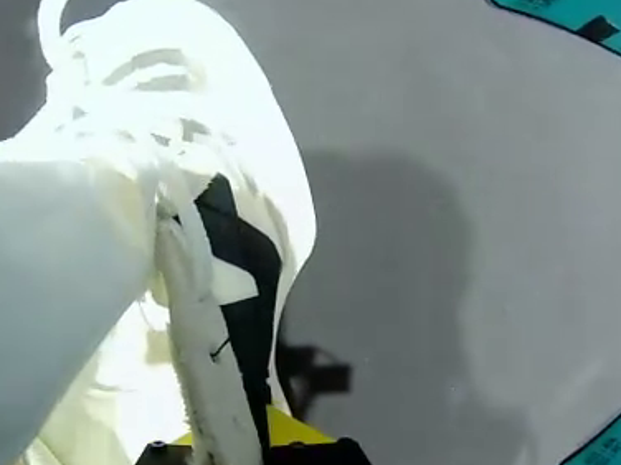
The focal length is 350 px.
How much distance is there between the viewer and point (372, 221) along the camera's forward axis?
7.42 inches

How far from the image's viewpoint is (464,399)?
189 millimetres

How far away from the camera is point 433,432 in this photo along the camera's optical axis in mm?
184

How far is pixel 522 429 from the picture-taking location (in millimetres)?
196

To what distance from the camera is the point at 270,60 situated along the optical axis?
18.9 centimetres

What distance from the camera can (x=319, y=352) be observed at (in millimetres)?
178

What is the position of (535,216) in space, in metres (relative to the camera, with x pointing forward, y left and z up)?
(0.209, -0.159, 0.017)

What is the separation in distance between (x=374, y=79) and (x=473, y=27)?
0.383 feet

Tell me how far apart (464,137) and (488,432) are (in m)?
0.20

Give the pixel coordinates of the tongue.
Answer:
(213, 348)

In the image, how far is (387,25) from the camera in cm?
20.4

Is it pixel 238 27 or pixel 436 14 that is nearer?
pixel 238 27

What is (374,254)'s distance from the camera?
0.19 metres

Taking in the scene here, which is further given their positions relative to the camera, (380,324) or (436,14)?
(436,14)

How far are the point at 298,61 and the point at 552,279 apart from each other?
0.727 ft

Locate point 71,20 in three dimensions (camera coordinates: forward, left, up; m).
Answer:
(0.172, 0.156, 0.161)

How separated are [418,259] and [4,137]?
270mm
